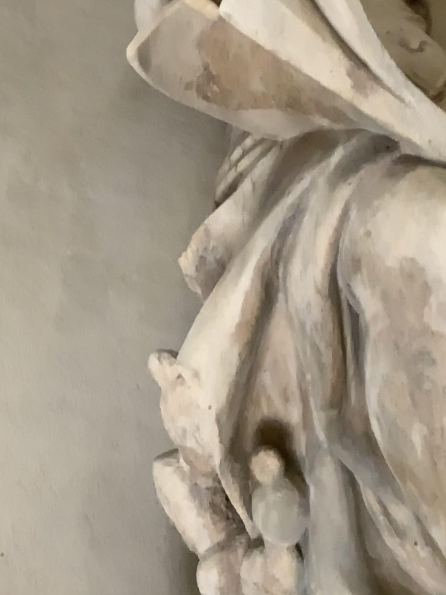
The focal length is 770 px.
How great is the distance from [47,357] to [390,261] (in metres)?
1.13

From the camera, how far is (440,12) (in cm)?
301

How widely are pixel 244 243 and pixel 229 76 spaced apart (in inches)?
12.8

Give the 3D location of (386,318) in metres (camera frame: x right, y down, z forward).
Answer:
(0.25, 0.03, 1.15)

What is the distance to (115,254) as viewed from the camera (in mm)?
2226

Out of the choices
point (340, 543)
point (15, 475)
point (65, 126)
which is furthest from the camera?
point (65, 126)

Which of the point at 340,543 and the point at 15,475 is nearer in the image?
the point at 340,543

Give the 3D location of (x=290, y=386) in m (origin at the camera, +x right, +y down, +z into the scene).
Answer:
(0.13, 0.17, 1.46)

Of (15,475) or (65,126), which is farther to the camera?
(65,126)

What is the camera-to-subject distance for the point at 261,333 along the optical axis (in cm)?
144

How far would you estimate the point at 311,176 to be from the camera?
52.1 inches

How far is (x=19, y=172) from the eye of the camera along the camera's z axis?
6.96 ft

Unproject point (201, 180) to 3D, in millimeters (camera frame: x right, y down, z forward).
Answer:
(-72, -385, 2494)

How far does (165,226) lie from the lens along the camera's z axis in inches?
92.7

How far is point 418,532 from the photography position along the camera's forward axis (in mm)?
1448

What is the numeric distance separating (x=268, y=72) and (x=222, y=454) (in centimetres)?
69

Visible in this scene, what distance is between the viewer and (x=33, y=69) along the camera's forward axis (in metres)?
2.27

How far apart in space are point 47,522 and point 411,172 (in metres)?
1.21

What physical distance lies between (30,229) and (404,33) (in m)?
1.12

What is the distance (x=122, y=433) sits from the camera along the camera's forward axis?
6.71ft

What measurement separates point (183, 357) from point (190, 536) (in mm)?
409

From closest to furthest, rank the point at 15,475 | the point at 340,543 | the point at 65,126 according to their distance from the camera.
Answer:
the point at 340,543
the point at 15,475
the point at 65,126
